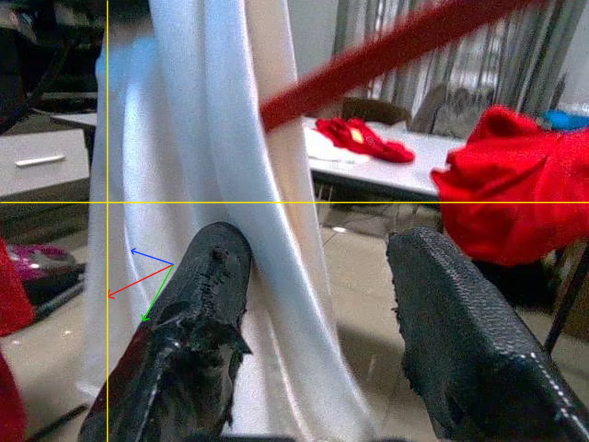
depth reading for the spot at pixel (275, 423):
105 mm
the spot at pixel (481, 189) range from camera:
539 mm
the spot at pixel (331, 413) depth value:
100 mm
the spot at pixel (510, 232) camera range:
518 mm
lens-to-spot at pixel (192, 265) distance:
73 mm
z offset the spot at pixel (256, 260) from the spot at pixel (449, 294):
27 mm
